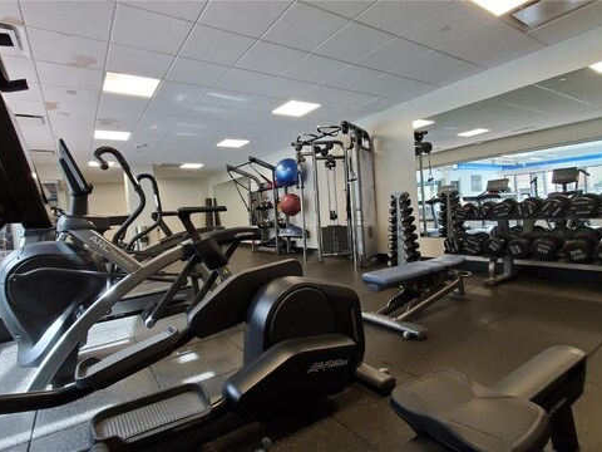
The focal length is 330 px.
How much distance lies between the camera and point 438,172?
5.71 metres

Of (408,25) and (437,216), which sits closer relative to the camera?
(408,25)

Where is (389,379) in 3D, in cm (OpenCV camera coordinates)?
(45, 80, 174)

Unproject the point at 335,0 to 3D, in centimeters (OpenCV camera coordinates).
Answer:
(27, -187, 274)

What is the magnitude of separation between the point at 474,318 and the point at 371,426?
183 centimetres

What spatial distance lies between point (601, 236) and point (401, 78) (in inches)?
115

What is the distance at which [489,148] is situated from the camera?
17.2ft

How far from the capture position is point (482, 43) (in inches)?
147

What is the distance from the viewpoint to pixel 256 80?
165 inches

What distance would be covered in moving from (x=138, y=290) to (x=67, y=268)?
1.24m

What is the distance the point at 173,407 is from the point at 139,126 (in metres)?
5.55

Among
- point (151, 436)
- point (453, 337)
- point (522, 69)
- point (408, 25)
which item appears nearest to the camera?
point (151, 436)

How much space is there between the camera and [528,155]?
4887 millimetres

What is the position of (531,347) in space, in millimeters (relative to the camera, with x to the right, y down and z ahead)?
(1536, 815, 2331)

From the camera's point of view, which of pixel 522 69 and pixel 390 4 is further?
pixel 522 69

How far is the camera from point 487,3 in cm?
304

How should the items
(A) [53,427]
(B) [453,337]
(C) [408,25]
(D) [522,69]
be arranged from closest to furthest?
(A) [53,427] < (B) [453,337] < (C) [408,25] < (D) [522,69]

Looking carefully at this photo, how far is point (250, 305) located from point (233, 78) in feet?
11.2

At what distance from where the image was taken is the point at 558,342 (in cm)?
241

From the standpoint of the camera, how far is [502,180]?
15.7 feet

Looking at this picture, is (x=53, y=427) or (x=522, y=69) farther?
(x=522, y=69)

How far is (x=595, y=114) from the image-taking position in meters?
4.55

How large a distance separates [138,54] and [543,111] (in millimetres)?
5068
